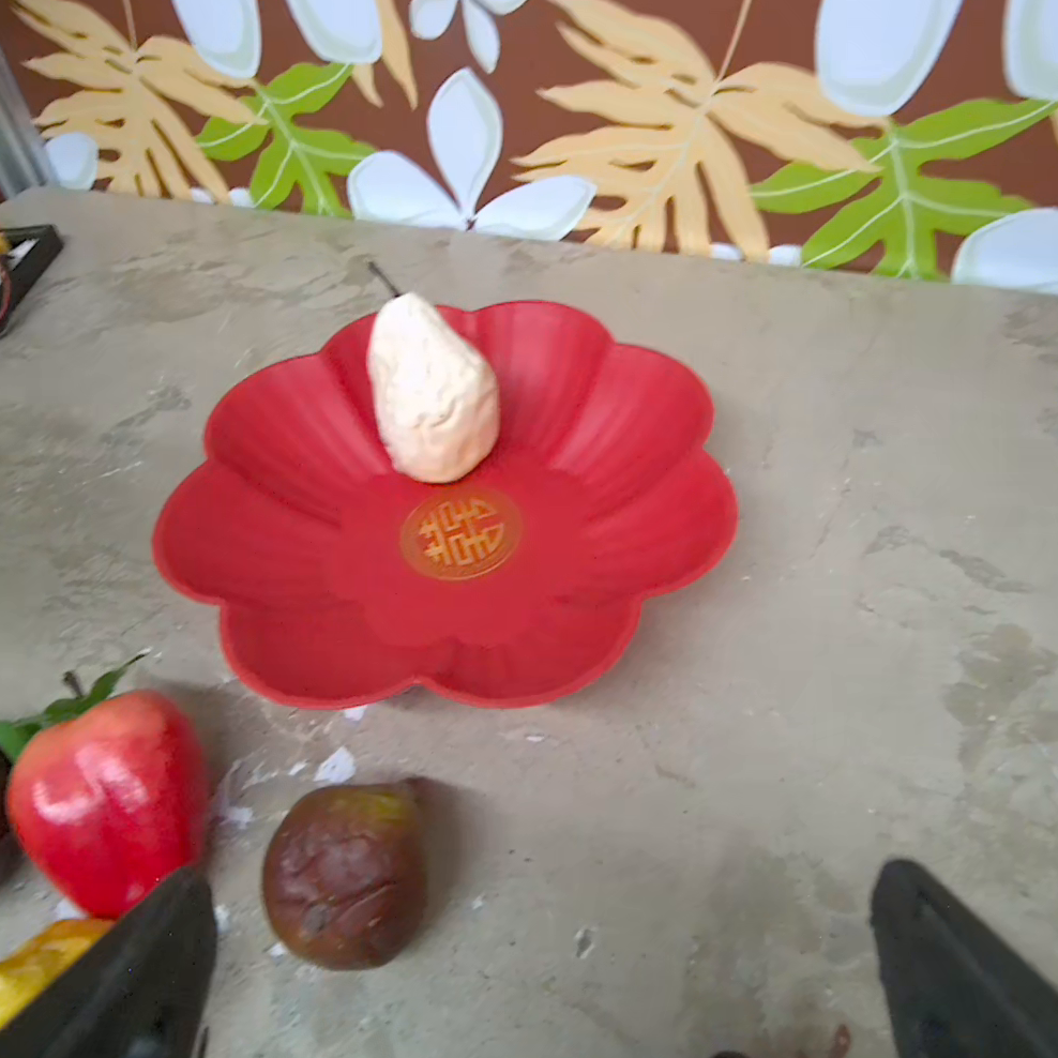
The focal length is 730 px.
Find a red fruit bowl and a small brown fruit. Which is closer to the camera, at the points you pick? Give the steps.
Red fruit bowl: pixel (470, 589), depth ≈ 33.8 cm
Small brown fruit: pixel (342, 879), depth ≈ 21.5 cm
Comparison: 21.5 < 33.8
Answer: small brown fruit
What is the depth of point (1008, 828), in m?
0.257
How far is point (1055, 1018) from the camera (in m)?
0.067
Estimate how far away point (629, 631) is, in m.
0.261
